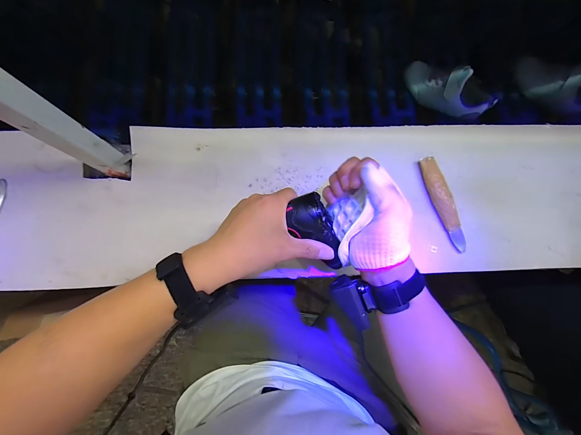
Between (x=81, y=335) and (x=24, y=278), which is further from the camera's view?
(x=24, y=278)

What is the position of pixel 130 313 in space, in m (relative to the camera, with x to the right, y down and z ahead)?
(-0.155, 0.093, 0.245)

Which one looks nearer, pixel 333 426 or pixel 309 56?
pixel 333 426

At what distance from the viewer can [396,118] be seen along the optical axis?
0.518 m

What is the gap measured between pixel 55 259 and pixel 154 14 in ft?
1.832

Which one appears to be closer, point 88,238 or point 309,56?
point 88,238

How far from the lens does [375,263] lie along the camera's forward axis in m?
0.300

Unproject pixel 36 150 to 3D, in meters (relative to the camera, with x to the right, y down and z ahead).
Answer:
(-0.397, -0.105, 0.395)

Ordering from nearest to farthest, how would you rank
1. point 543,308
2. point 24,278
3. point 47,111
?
1. point 47,111
2. point 24,278
3. point 543,308

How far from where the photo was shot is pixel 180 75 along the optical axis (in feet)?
1.757

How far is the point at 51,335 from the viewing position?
0.218 meters

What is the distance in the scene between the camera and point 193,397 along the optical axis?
0.432 metres

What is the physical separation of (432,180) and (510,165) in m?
0.187

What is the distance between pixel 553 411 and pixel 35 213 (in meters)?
1.150

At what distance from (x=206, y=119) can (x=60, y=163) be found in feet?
0.816

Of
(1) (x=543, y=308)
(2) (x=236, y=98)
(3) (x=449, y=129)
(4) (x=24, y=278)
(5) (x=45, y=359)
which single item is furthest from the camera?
(1) (x=543, y=308)

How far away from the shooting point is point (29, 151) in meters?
0.394

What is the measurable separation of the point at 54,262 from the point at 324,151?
462mm

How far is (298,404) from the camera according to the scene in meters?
0.314

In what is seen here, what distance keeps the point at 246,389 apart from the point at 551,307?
28.42 inches

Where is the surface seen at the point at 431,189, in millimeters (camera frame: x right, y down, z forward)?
(236, -47, 425)

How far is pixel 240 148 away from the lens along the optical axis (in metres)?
0.429

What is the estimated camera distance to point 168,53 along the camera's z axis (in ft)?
1.840
